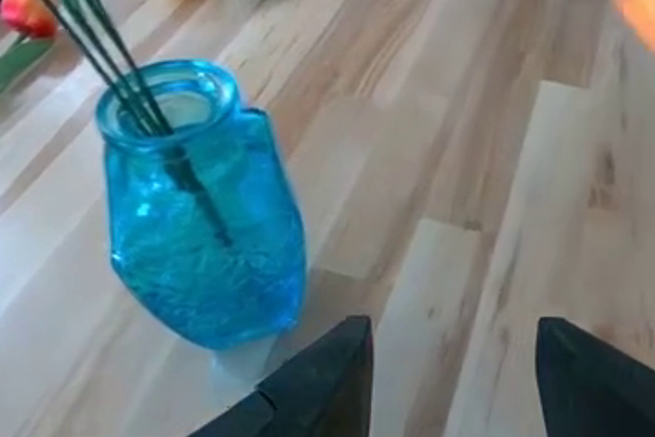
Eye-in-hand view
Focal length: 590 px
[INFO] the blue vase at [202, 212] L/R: Left
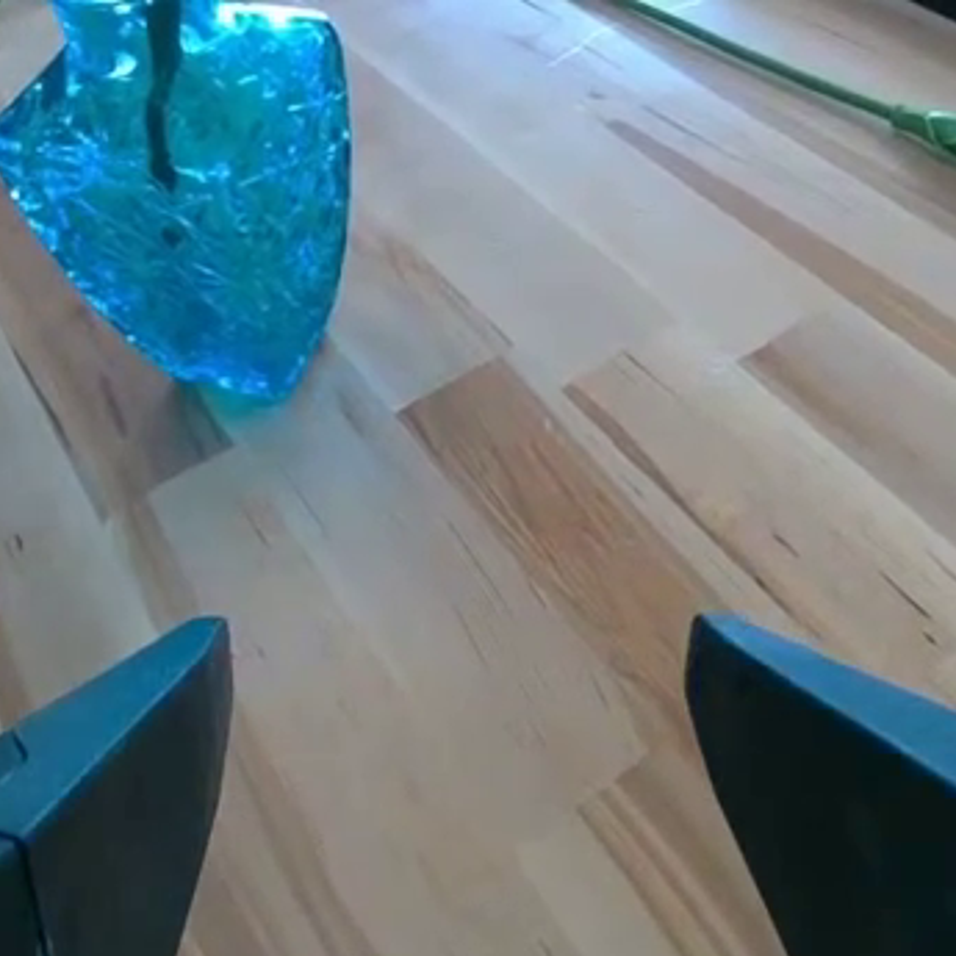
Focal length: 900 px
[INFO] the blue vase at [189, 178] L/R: Left
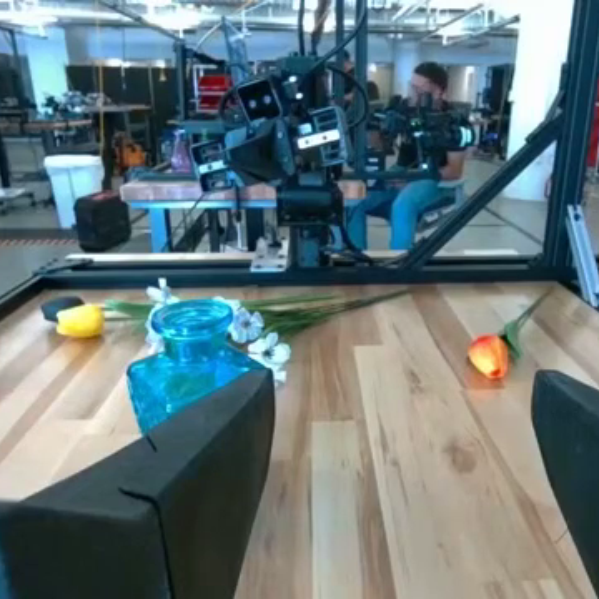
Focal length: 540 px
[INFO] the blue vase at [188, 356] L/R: Left
